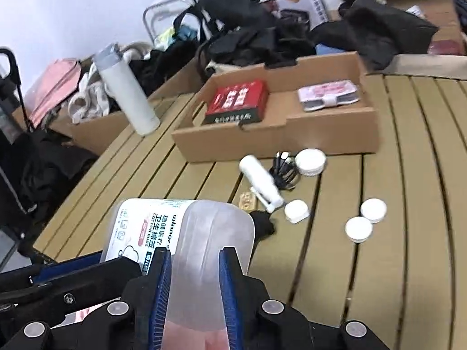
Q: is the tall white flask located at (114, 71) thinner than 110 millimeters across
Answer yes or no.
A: yes
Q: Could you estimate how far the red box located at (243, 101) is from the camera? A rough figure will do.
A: The distance from the camera to the red box located at (243, 101) is 496 millimeters.
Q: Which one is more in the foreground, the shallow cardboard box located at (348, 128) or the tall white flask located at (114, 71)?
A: When the shallow cardboard box located at (348, 128) and the tall white flask located at (114, 71) are compared by distance to the camera, the closer is the shallow cardboard box.
